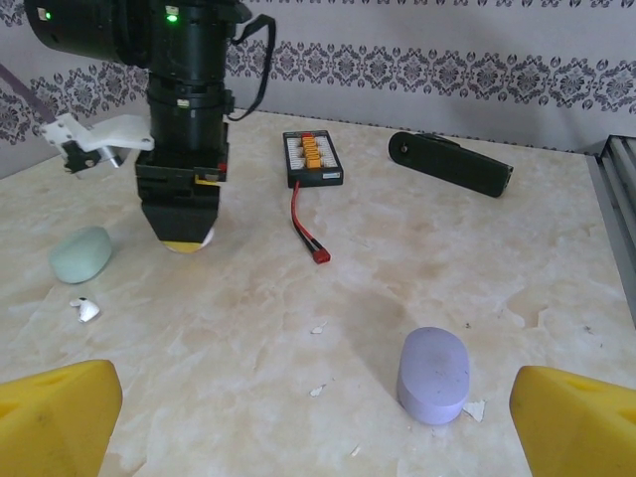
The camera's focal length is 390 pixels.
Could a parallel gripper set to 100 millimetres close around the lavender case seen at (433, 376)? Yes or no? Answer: Yes
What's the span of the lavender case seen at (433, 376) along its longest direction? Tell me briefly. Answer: close to 58 millimetres
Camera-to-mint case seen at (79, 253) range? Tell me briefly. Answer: Estimated at 334 millimetres.
